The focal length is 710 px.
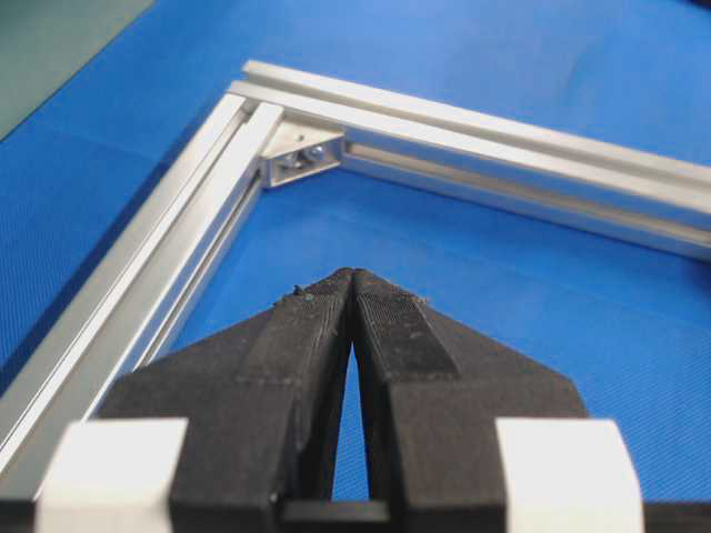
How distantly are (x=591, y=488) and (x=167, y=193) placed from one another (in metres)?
0.239

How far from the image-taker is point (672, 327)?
0.284 metres

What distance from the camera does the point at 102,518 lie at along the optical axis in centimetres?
6.0

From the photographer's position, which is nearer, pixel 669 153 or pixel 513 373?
pixel 513 373

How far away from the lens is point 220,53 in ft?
1.273

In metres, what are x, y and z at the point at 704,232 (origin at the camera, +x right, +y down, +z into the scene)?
(0.156, -0.013, 0.303)

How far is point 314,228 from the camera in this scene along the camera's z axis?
1.006ft

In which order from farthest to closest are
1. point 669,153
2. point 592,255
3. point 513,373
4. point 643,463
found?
point 669,153 > point 592,255 > point 643,463 > point 513,373

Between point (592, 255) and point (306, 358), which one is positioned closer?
point (306, 358)

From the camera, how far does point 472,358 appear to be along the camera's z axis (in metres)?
0.085

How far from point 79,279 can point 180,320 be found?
0.050 meters

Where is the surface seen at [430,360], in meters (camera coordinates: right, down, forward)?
(0.010, 0.012, 0.085)

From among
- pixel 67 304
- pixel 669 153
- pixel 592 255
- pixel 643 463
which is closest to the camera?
pixel 643 463

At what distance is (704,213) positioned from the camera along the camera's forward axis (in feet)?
0.955

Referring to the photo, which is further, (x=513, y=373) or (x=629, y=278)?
(x=629, y=278)

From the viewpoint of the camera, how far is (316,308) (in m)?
0.116

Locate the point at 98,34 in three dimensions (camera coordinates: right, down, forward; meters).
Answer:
(-0.136, -0.127, 0.393)

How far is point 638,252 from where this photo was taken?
12.21 inches

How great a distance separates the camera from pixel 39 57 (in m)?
0.377

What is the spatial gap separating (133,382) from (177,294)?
18.1cm

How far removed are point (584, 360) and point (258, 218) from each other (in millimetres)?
147

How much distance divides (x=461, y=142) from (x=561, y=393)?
24.7cm

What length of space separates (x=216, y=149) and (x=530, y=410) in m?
0.253
